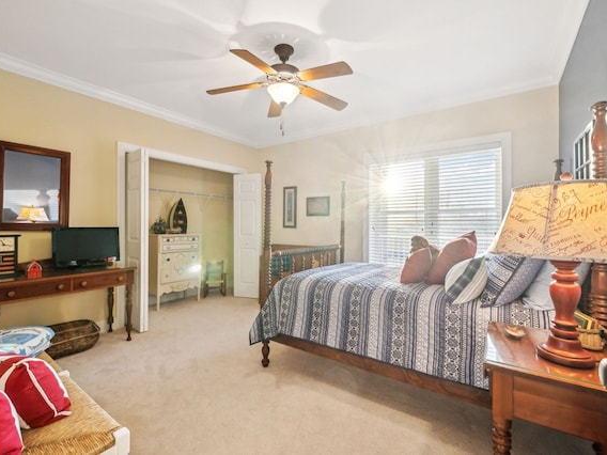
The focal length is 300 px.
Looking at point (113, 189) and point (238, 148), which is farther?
point (238, 148)

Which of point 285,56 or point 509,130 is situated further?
point 509,130

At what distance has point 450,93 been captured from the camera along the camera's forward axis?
336 centimetres

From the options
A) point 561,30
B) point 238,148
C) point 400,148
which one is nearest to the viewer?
point 561,30

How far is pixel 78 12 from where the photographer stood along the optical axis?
207 centimetres

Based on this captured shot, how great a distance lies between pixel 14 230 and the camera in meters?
2.72

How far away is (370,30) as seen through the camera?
7.45 ft

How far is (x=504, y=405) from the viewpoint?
3.78 ft

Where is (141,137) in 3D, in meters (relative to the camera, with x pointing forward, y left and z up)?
(3.65, 2.01, 1.12)

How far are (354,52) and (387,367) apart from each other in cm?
251

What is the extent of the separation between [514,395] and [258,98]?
11.4 feet

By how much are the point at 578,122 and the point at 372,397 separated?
2562 millimetres

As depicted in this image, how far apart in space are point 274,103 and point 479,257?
2130 millimetres

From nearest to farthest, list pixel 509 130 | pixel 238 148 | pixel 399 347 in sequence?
pixel 399 347 → pixel 509 130 → pixel 238 148

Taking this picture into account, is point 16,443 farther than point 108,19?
No

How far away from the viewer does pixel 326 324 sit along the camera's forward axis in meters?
2.18

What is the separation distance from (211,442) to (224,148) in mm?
4019

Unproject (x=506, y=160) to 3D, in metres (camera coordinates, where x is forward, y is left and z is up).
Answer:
(3.22, -2.18, 0.72)

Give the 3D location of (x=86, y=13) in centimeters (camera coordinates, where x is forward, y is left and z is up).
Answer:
(208, 154, 151)

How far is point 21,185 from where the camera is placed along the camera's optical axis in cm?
276

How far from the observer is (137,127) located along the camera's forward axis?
11.8 ft

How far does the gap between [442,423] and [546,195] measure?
4.89 feet

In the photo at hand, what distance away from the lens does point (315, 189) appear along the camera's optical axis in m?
4.65
